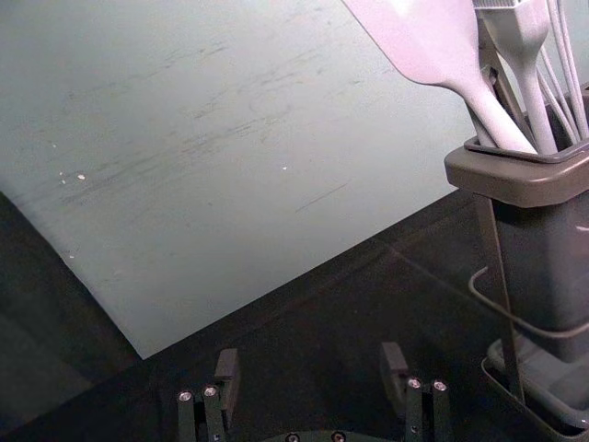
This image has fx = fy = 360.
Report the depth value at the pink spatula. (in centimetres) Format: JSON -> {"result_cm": 18}
